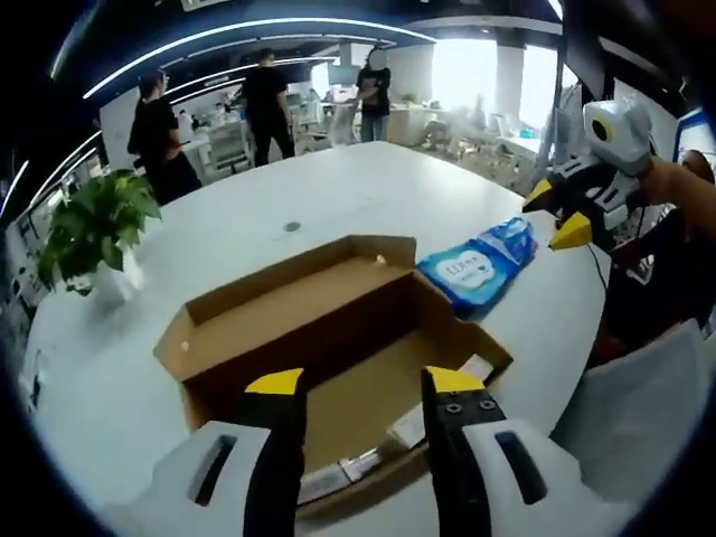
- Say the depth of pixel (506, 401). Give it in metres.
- Roughly 0.222 metres.
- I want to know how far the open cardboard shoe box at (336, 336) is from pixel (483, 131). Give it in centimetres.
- ~392.3 centimetres
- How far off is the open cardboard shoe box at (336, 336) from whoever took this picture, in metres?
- 0.248 metres, roughly.
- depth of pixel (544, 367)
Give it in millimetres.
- Around 245 millimetres.
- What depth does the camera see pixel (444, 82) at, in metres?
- It's roughly 3.704 metres from the lens.
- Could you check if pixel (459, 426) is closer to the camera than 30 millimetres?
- No.
